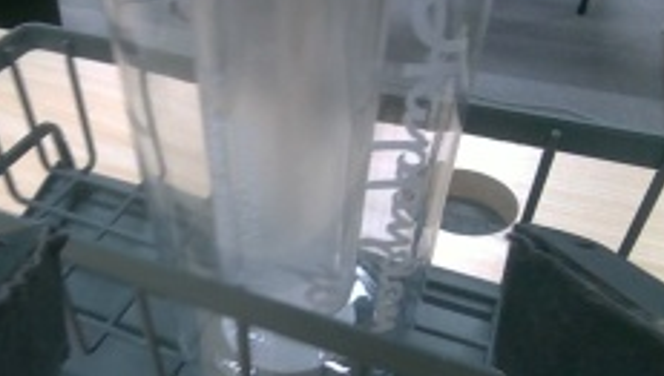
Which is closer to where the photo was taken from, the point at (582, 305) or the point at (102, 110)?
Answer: The point at (582, 305).
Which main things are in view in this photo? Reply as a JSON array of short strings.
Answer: ["clear container with white writing", "dark wire rack", "light wooden surface", "two dark gripper fingers"]
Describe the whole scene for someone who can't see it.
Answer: A clear, upright container with white cursive lettering stands in a dark wire rack or basket. Pale wood with a hole in it shows behind the wires, and dark gripper fingers reach in from the left and right edges. The picture is somewhat blurry.
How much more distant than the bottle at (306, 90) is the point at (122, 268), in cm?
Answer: 3.1 centimetres.
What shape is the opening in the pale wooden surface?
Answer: The opening is round.
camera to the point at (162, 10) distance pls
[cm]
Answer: 9.9 centimetres.
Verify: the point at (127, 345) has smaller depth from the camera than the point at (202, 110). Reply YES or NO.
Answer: NO.
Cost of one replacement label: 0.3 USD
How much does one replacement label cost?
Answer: 0.3 USD
